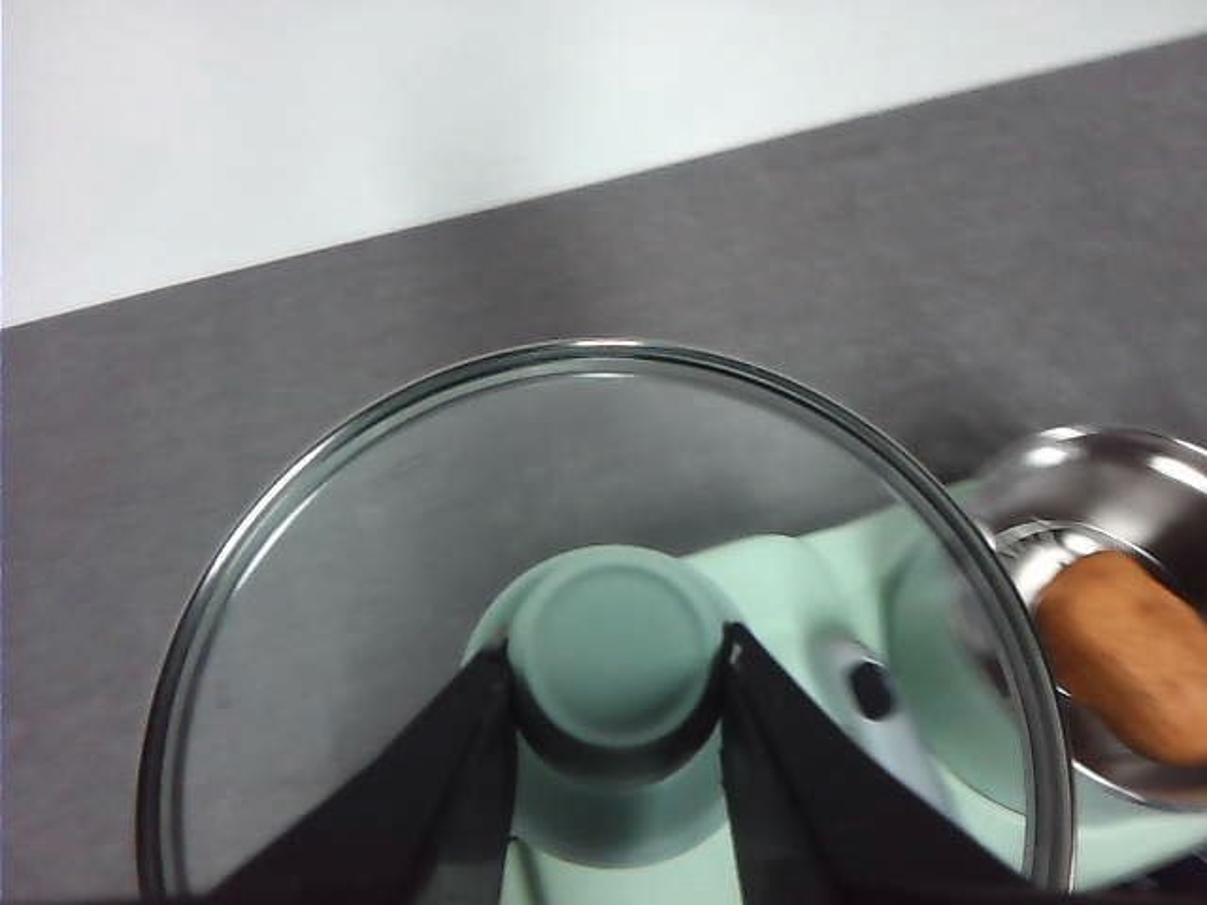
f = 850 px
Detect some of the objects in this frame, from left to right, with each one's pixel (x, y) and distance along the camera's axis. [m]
metal bowl: [1053, 498]; 0.380 m
brown sweet potato: [1126, 647]; 0.330 m

